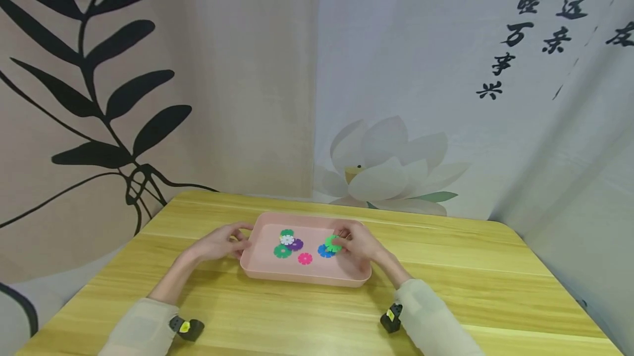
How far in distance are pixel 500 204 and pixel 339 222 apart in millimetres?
474

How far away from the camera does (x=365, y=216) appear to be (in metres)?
0.679

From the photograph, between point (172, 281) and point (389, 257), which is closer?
point (172, 281)

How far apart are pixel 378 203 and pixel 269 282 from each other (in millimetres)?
386

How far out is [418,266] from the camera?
0.539 m

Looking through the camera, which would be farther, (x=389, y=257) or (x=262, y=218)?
(x=262, y=218)

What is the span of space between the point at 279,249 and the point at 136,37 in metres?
0.543

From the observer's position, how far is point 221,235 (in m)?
0.446

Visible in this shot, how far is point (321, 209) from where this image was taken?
67.2 cm

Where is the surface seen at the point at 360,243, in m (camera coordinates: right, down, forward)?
(0.078, 0.144, 0.472)

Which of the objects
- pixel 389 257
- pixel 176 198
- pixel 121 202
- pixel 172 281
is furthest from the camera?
pixel 176 198

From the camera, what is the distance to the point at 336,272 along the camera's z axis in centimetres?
50.6

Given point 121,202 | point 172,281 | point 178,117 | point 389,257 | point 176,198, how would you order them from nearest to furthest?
1. point 172,281
2. point 389,257
3. point 121,202
4. point 178,117
5. point 176,198

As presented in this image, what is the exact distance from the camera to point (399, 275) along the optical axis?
0.410 meters

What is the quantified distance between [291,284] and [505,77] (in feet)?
2.085

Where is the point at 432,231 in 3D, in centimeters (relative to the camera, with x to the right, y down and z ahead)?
(30.8, 16.2, 65.7)

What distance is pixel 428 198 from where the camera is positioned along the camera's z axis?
2.242 feet

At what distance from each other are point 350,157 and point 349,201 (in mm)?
169

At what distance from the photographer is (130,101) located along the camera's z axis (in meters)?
0.485

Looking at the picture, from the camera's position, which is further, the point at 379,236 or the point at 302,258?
the point at 379,236

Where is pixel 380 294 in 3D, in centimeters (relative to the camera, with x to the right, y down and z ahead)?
(12.0, 26.0, 47.8)

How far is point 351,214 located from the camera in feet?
2.205

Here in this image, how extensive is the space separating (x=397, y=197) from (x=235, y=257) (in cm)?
46.0
